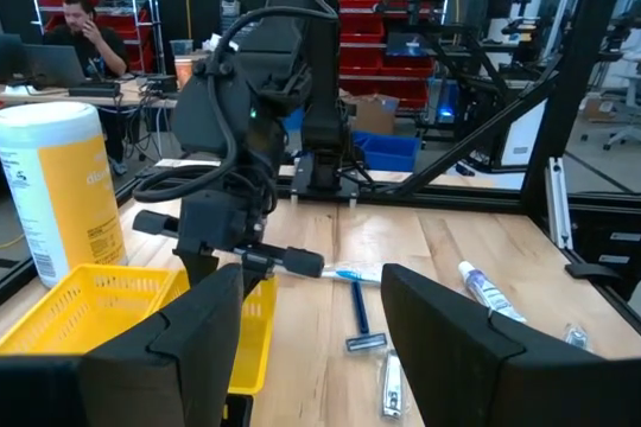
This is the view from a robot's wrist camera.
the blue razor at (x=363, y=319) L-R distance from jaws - Right 8 centimeters.
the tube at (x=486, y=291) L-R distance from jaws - Right 23 centimeters.
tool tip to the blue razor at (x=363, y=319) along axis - 26 centimeters.
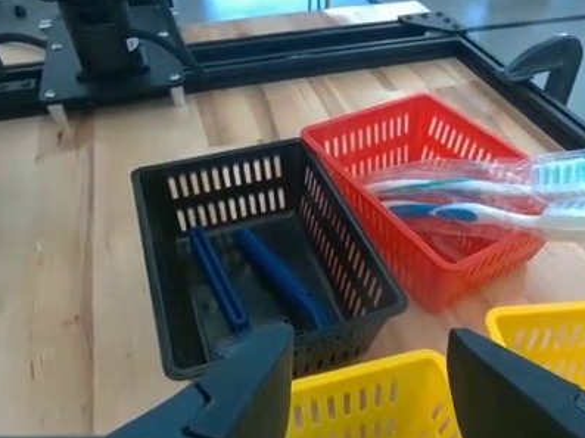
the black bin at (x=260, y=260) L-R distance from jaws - Left 6 centimeters.
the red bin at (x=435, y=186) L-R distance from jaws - Right 5 centimeters.
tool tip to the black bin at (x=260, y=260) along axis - 18 centimeters.
